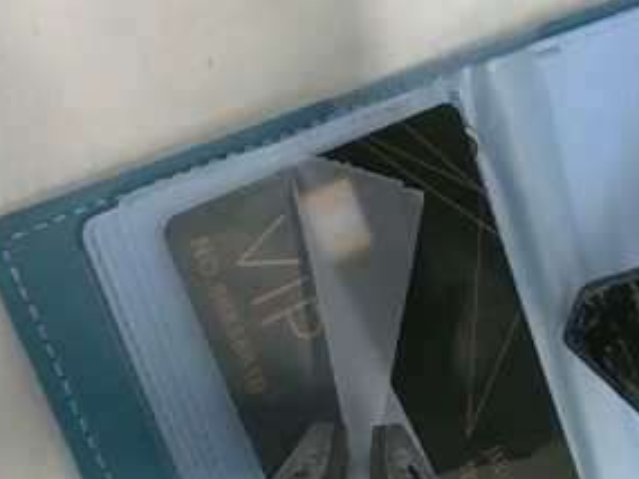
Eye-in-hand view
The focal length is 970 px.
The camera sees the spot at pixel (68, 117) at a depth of 143 mm.
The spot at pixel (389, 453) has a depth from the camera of 125 mm.
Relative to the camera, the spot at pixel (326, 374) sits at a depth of 156 mm.
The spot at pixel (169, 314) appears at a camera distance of 148 mm.
